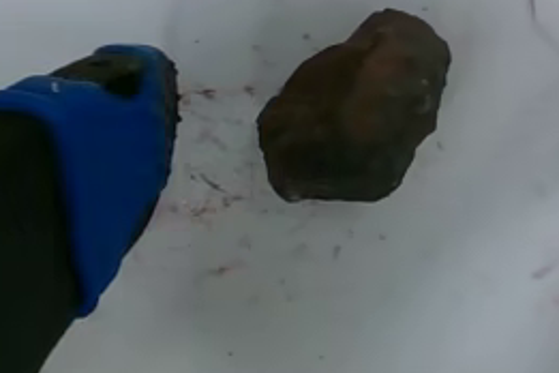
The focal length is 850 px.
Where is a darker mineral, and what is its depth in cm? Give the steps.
Location: (343, 129)
Edges: (280, 194), (437, 36)
Apparent span = sqrt((437 - 280)^2 + (194 - 36)^2) = 223 px
Real span: about 3.0 cm
Depth = focal length * real span / apparent span = 850 * 3.0 / 223 = 11.4 cm
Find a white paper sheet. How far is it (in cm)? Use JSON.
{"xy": [472, 371], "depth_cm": 13.7}
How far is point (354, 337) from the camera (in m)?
0.135
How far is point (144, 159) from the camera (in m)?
0.115
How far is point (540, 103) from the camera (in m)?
0.123
